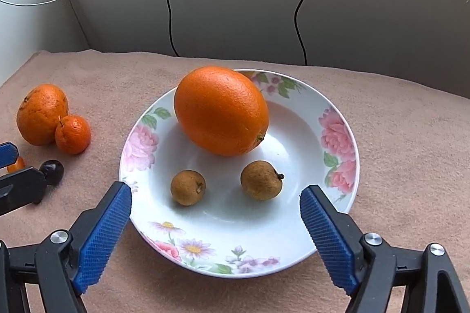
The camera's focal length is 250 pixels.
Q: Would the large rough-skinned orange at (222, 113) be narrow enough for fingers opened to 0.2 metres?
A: yes
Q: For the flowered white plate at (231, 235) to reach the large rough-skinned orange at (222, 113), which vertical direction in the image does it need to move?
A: up
